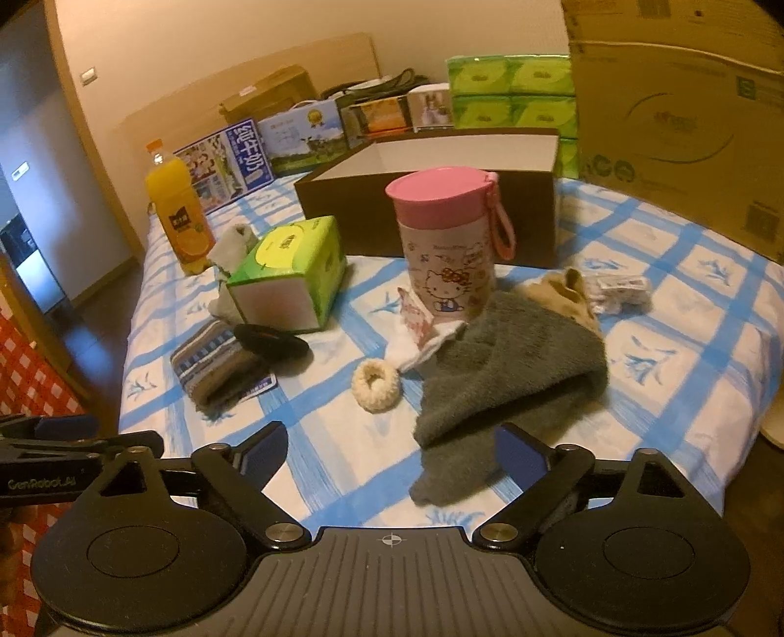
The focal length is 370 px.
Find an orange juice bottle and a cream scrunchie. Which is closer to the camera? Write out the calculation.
Orange juice bottle: at (178, 207), depth: about 54.7 cm
Cream scrunchie: at (374, 381), depth: about 32.4 cm
Comparison: 32.4 < 54.7
Answer: cream scrunchie
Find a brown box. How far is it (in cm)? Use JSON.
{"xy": [289, 85], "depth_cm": 132.9}
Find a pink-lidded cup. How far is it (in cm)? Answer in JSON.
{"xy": [453, 220], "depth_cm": 28.3}
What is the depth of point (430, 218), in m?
0.284
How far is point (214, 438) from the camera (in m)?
0.309
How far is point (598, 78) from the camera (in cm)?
41.0
